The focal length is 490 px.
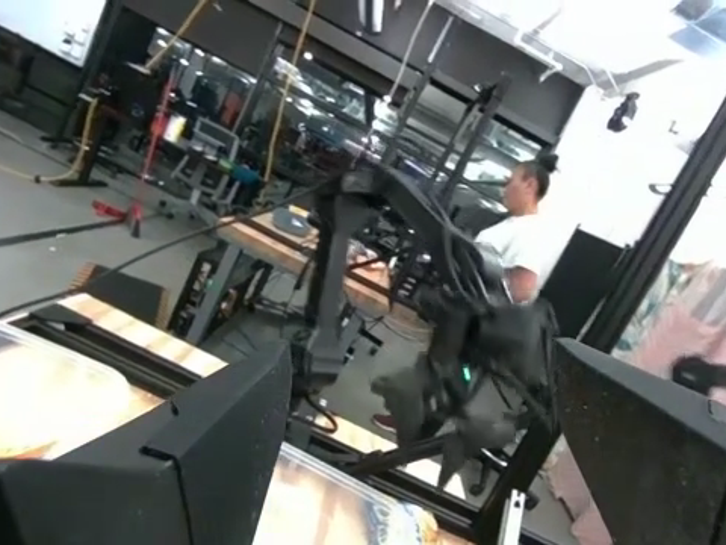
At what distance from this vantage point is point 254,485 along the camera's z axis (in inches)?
3.33

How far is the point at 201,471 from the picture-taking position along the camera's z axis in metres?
0.065

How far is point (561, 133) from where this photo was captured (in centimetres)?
493.4

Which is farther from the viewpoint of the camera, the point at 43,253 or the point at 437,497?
the point at 43,253

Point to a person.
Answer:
(522, 212)

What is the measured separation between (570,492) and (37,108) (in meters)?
5.426

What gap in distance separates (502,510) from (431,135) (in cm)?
448.4

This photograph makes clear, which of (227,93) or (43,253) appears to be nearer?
(43,253)

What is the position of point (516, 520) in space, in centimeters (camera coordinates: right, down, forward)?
(22.9, 36.8, 71.5)

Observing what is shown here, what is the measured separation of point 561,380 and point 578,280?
486.4 cm

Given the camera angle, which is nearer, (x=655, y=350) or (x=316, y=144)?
(x=655, y=350)

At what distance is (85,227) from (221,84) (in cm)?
168.6

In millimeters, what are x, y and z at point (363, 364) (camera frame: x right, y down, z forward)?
(9, 670, 3586)

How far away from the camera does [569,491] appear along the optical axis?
3135mm

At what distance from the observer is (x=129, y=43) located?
4.194m

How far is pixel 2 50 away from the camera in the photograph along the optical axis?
4.447m

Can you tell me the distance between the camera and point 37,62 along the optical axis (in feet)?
14.668

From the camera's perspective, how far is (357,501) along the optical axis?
48.8 centimetres
